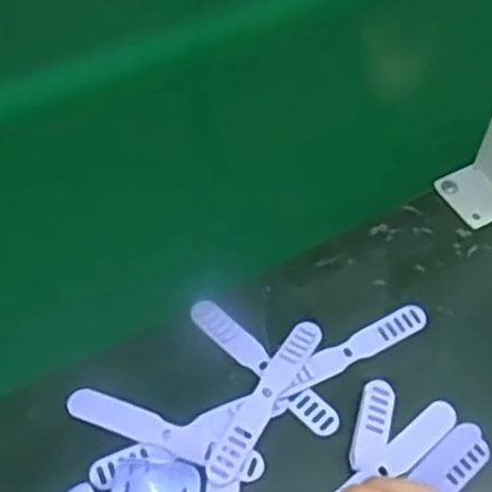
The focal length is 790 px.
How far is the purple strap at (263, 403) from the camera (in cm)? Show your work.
Endpoints: (309, 321), (210, 485)
Actual size ≈ 9.0 cm
Size in pixels = √((309 - 210)² + (485 - 321)²) = 192 px
Depth = focal length × actual size / size in pixels = 790 × 9.0 / 192 = 37.0 cm
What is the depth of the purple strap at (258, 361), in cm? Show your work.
Endpoints: (191, 306), (334, 433)
Actual size ≈ 9.3 cm
Size in pixels = √((334 - 191)² + (433 - 306)²) = 191 px
Depth = focal length × actual size / size in pixels = 790 × 9.3 / 191 = 38.5 cm
